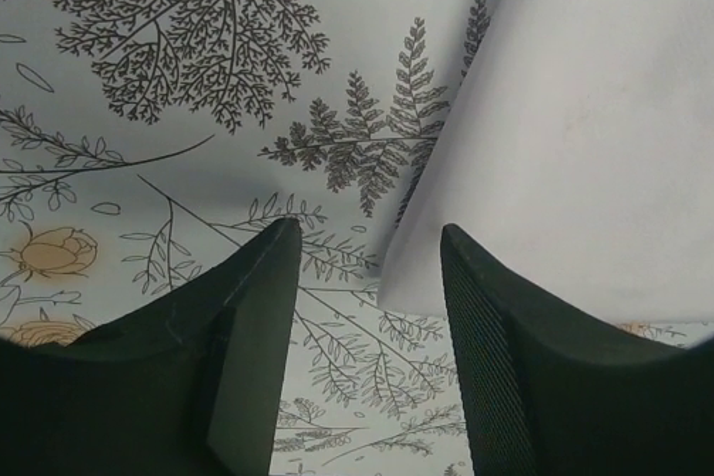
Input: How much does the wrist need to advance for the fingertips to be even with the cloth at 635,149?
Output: 3.1 cm
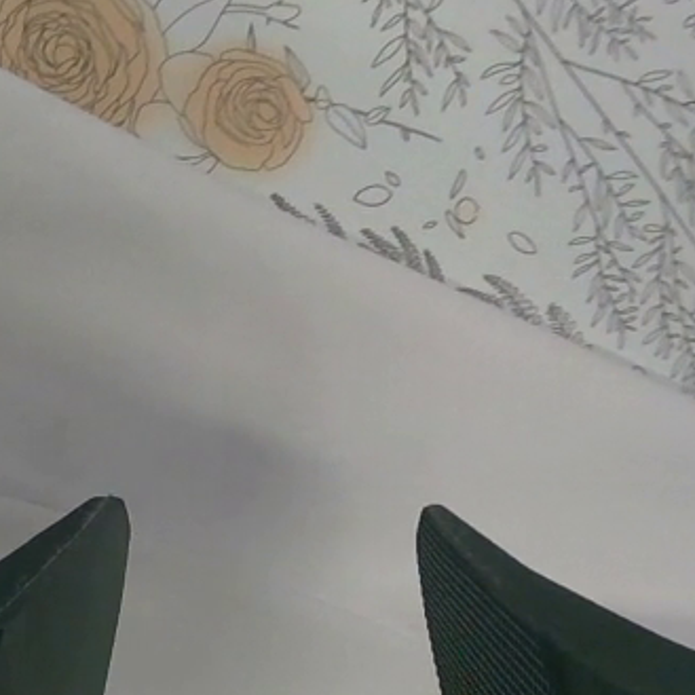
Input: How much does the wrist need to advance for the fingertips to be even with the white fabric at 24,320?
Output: 5.1 cm
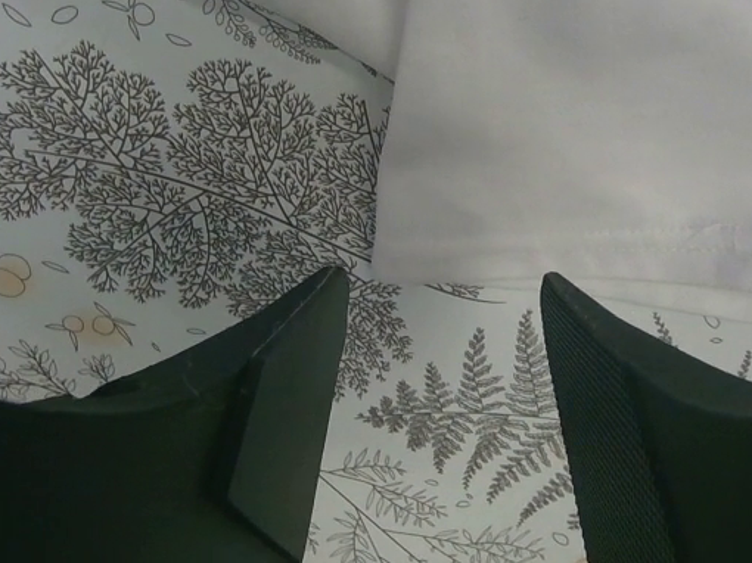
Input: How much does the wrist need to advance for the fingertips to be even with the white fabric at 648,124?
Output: 5.5 cm
